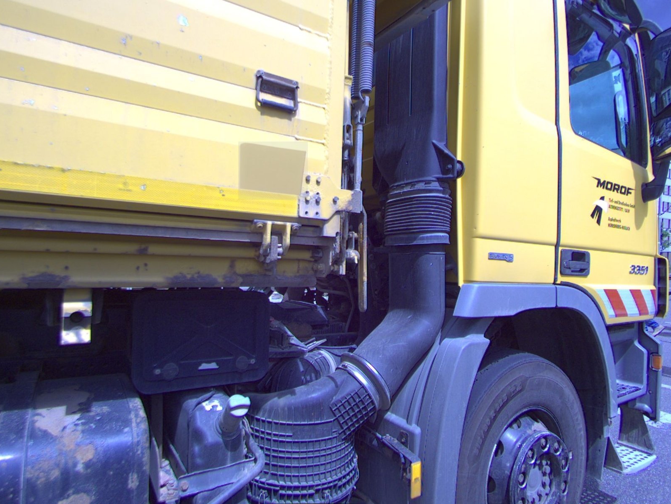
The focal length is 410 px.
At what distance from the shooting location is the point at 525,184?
164 centimetres

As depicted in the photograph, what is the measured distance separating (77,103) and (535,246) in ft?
5.72

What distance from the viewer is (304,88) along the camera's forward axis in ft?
3.94

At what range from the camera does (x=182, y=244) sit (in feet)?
4.07

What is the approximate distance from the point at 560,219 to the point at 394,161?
786 mm

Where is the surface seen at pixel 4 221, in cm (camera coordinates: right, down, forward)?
(-88, -8, 106)

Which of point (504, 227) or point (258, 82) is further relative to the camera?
point (504, 227)

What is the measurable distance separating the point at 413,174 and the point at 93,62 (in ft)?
3.91

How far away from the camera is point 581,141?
6.81ft

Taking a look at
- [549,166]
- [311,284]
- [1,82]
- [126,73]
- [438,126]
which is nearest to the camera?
[1,82]

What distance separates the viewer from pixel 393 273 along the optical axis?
1731 mm

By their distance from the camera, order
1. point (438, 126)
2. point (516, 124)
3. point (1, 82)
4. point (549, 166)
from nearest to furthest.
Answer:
point (1, 82)
point (516, 124)
point (438, 126)
point (549, 166)

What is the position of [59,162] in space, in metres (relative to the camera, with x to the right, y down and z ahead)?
(-0.79, -0.25, 1.14)

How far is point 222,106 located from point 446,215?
3.18 feet

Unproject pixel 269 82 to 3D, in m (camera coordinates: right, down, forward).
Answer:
(-0.17, -0.42, 1.07)

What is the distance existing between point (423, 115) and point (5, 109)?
139cm

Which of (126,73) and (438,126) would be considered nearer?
(126,73)

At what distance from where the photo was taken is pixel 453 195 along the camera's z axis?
1.69m

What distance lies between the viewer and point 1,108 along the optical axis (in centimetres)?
104

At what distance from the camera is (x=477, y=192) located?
148 cm

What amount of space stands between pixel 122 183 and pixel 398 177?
3.45ft

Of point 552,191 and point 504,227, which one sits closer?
point 504,227

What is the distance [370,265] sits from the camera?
201 centimetres
